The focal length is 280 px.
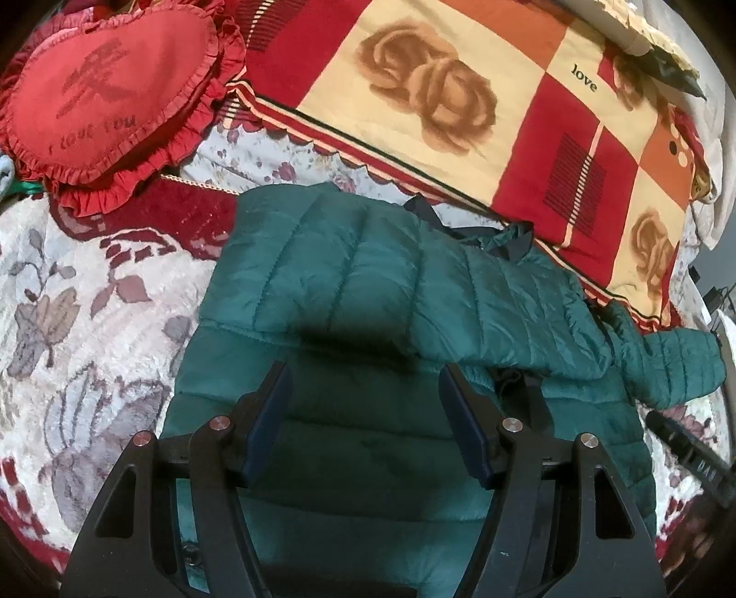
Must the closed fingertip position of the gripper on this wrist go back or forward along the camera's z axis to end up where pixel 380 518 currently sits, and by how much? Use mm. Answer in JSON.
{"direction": "back", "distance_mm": 21}

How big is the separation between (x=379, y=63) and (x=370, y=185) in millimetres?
174

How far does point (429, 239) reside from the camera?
0.794ft

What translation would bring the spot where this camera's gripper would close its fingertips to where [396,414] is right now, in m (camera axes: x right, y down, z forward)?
(0.018, 0.029, 0.020)

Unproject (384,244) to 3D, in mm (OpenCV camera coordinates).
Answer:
(15, -43, 213)

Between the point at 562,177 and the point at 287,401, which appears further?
the point at 562,177

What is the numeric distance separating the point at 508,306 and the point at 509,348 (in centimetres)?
4.1

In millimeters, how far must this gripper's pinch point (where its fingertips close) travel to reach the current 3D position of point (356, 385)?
30

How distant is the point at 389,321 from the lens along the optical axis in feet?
0.57

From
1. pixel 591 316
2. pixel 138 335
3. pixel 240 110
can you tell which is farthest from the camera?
pixel 240 110

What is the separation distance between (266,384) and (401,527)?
3.89 inches

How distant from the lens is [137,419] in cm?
12.4

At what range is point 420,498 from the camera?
11.9 centimetres

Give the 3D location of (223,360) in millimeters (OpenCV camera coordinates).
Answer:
(-81, 34, 146)

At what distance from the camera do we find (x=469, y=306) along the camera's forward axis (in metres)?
0.19

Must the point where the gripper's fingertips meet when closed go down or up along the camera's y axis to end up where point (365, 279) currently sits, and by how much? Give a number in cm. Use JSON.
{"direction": "up", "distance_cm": 4.9}

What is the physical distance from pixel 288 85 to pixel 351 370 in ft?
1.11

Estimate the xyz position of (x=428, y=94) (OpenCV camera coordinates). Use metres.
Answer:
(0.083, -0.264, 0.287)

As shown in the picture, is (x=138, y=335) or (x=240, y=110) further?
(x=240, y=110)

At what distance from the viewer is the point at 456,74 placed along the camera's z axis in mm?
273

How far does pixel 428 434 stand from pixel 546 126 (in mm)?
428

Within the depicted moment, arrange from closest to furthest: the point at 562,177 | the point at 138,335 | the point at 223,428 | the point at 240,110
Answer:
1. the point at 223,428
2. the point at 138,335
3. the point at 240,110
4. the point at 562,177

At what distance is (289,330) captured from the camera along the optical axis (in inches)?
6.49

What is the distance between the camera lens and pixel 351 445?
0.13m

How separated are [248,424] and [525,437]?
0.272ft

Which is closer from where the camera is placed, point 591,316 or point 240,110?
point 591,316

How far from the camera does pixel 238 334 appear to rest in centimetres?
15.9
